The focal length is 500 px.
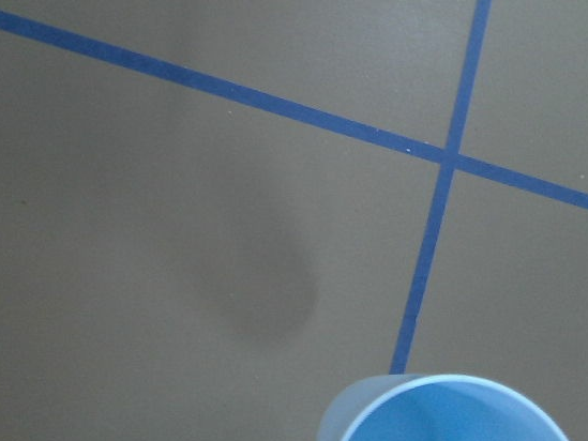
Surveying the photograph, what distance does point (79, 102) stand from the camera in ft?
0.882

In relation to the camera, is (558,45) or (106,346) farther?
(558,45)

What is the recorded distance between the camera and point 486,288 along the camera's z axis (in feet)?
1.063

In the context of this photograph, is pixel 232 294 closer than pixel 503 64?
Yes

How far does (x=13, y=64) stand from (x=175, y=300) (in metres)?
0.153

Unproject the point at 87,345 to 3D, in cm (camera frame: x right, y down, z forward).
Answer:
(-11.3, 6.8, 27.0)

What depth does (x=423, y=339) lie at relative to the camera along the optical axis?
31.4 cm

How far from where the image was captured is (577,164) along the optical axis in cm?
33.9

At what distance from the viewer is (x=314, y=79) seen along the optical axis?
0.979 ft

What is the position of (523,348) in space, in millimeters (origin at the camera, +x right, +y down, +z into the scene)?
(152, 85, 330)

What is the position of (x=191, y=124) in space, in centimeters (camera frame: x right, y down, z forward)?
(-5.8, -5.4, 28.2)

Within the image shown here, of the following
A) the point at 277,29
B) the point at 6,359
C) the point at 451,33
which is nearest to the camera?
the point at 6,359

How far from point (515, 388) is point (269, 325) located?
0.564 ft

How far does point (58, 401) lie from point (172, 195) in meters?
0.128

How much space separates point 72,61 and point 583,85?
325 millimetres

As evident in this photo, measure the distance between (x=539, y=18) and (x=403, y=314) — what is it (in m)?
0.216

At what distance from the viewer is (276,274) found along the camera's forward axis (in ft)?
0.962

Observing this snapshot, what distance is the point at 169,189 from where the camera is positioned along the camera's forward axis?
279mm

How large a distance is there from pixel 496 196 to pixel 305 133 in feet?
0.436

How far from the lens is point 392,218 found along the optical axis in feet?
1.015

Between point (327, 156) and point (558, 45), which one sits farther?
point (558, 45)

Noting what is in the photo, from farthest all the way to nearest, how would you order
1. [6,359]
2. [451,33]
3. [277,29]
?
1. [451,33]
2. [277,29]
3. [6,359]

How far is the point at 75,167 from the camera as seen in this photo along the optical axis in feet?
0.880
